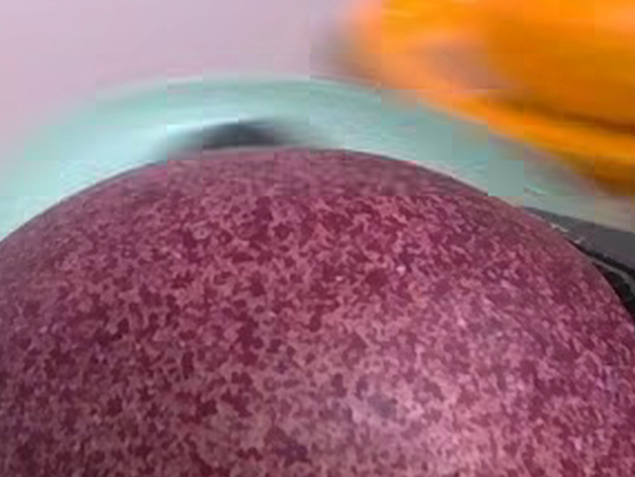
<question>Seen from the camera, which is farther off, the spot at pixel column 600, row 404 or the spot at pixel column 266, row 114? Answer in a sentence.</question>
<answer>Checking the spot at pixel column 600, row 404 against the spot at pixel column 266, row 114, the farther from the camera turns out to be the spot at pixel column 266, row 114.</answer>
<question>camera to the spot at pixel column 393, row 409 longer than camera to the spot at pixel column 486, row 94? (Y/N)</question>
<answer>N</answer>
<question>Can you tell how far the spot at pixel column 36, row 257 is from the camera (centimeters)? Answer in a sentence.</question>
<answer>Judging by eye, the spot at pixel column 36, row 257 is 6.9 cm from the camera.</answer>
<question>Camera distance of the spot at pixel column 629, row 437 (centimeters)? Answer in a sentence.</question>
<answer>Relative to the camera, the spot at pixel column 629, row 437 sits at a depth of 6.9 cm.</answer>
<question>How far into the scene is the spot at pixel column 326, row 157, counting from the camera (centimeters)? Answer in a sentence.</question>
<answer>The z-distance from the camera to the spot at pixel column 326, row 157 is 7.9 cm.</answer>
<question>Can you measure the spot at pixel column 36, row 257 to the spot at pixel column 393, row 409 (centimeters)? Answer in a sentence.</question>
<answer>The actual distance between the spot at pixel column 36, row 257 and the spot at pixel column 393, row 409 is close to 3.0 cm.</answer>
